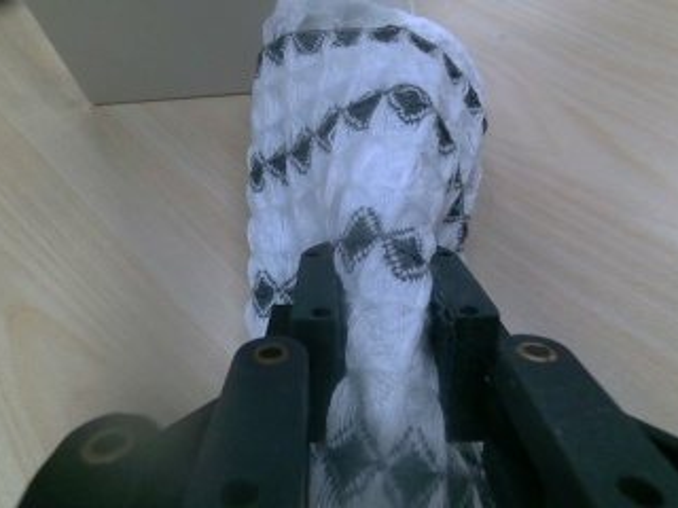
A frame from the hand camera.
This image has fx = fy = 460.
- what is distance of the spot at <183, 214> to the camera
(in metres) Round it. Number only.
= 0.16
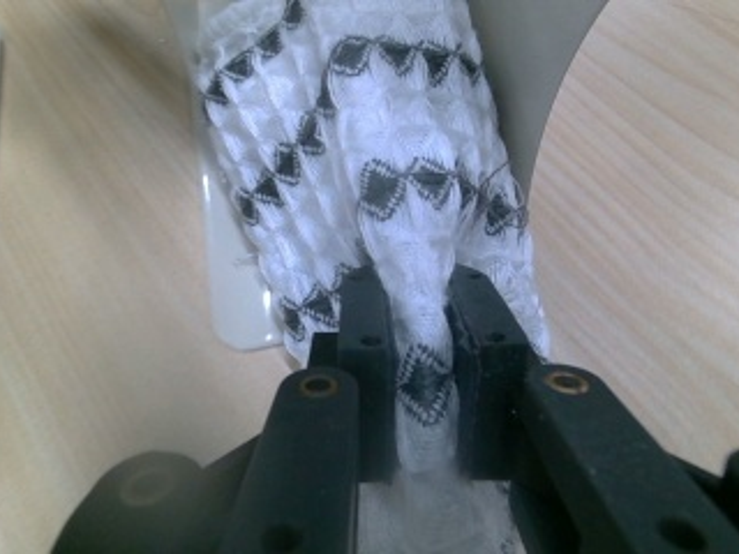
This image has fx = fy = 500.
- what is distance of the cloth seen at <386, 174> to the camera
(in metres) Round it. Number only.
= 0.10
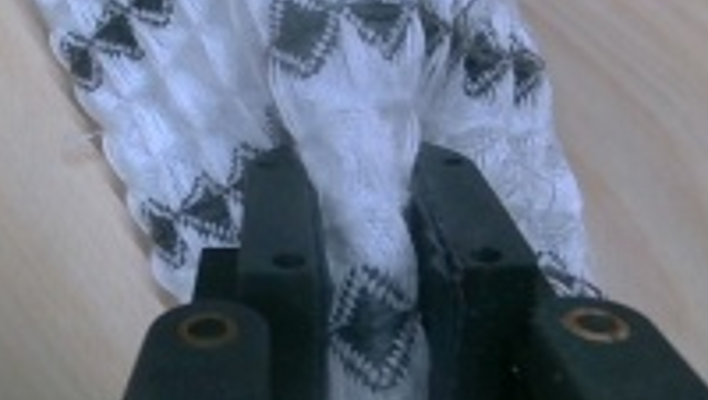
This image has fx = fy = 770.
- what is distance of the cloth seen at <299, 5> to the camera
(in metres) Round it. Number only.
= 0.09
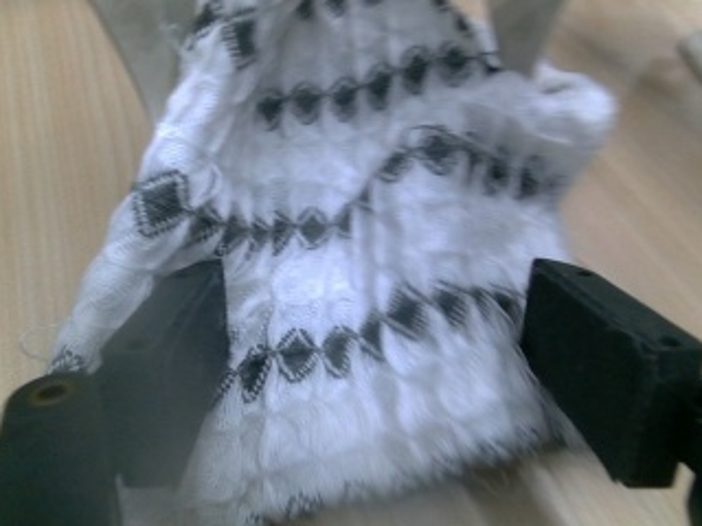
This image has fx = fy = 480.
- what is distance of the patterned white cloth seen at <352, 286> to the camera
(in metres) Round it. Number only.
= 0.10
